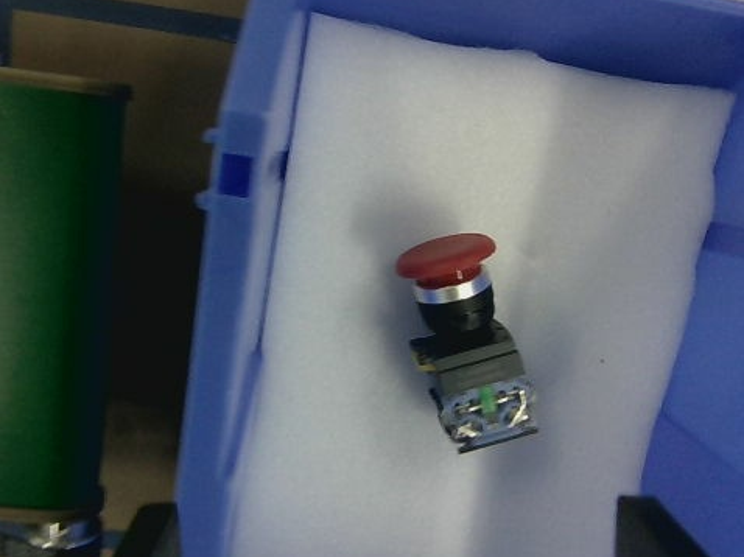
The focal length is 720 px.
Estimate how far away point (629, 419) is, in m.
0.31
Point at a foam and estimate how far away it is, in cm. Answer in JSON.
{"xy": [369, 526], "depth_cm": 30.9}
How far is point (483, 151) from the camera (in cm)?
28.6
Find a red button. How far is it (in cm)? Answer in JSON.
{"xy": [441, 262], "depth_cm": 26.1}
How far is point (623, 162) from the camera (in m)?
0.29
